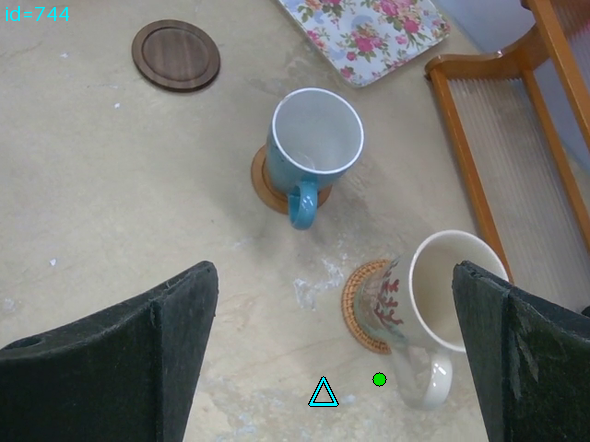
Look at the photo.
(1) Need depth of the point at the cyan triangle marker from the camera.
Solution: Roughly 38.6 cm from the viewpoint.
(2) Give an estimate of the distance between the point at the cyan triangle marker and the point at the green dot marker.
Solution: About 6.2 cm apart.
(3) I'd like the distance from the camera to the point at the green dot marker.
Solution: About 40.1 cm from the camera.
